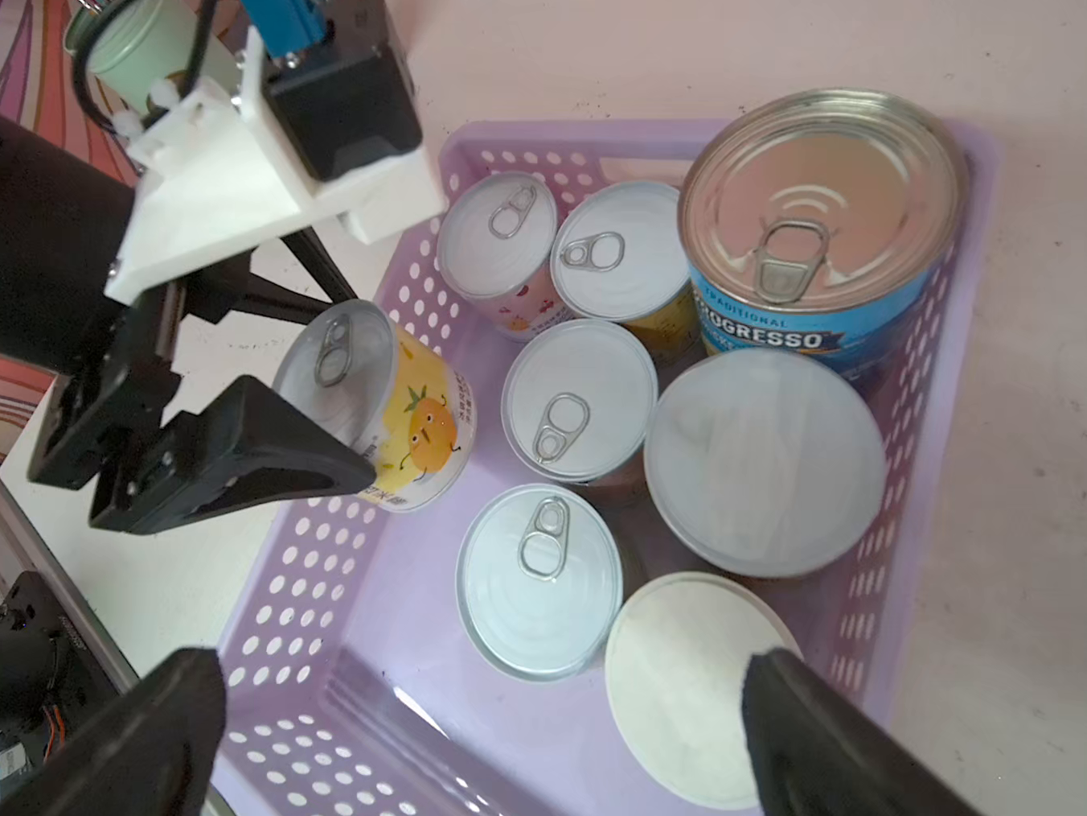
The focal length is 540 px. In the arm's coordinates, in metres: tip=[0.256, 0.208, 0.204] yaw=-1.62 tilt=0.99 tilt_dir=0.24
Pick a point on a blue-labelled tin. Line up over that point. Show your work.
Blue-labelled tin: at (824, 327)
Spot straight below the gripper: (627, 675)
Gap right in the image ≈ 0.083 m
Gap up in the image ≈ 0.099 m
Image right, in the arm's axes = (cos(yaw), sin(yaw)) = (cos(-1.62), sin(-1.62)) = (-0.049, -0.999)
Image up, in the arm's axes = (-sin(yaw), cos(yaw)) = (0.999, -0.049)
Move = gap right × image right + gap up × image up = 0.083 × (-0.049, -0.999) + 0.099 × (0.999, -0.049) = (0.095, -0.088) m
Goal = tip + move = (0.256, 0.208) + (0.095, -0.088) = (0.351, 0.120) m
Length of the move = √(0.095² + (-0.088)²) = 0.129 m
Lined up already (within 0.02 m)? 0.129 ≥ 0.02, so no
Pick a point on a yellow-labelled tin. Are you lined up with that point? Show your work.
Yellow-labelled tin: at (422, 414)
Spot straight below the gripper: (627, 675)
Gap right in the image ≈ -0.074 m
Gap up in the image ≈ 0.093 m
Image right, in the arm's axes = (cos(yaw), sin(yaw)) = (cos(-1.62), sin(-1.62)) = (-0.049, -0.999)
Image up, in the arm's axes = (-sin(yaw), cos(yaw)) = (0.999, -0.049)
Move = gap right × image right + gap up × image up = -0.074 × (-0.049, -0.999) + 0.093 × (0.999, -0.049) = (0.097, 0.069) m
Goal = tip + move = (0.256, 0.208) + (0.097, 0.069) = (0.353, 0.277) m
Length of the move = √(0.097² + 0.069²) = 0.119 m
Lined up (within 0.02 m)? 0.119 ≥ 0.02, so no
